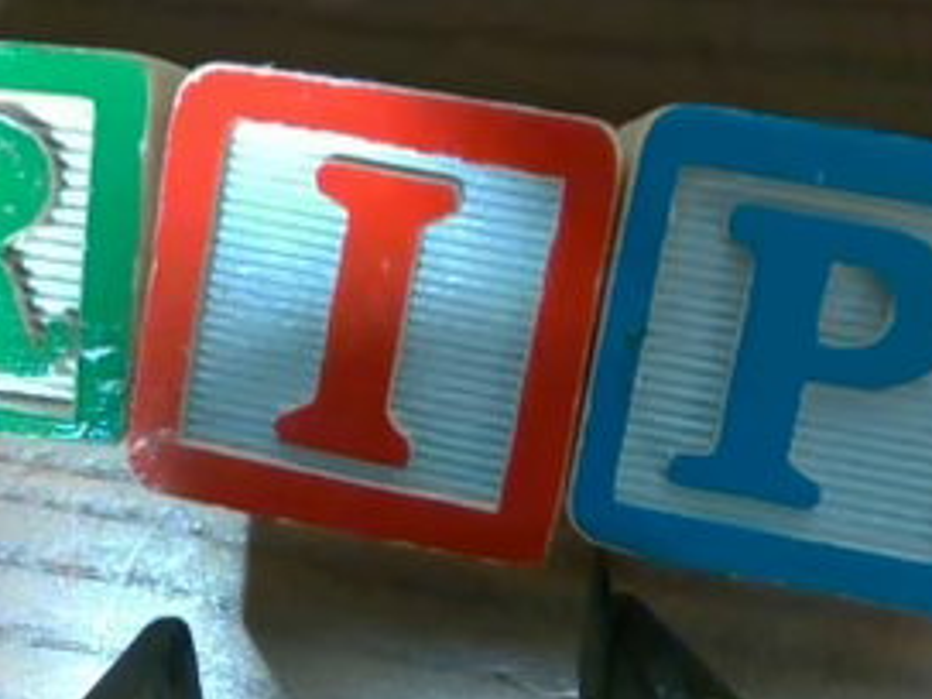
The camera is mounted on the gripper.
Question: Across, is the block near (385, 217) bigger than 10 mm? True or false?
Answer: true

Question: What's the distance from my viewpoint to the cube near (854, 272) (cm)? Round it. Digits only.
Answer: 7

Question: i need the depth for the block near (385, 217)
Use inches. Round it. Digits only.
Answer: 3

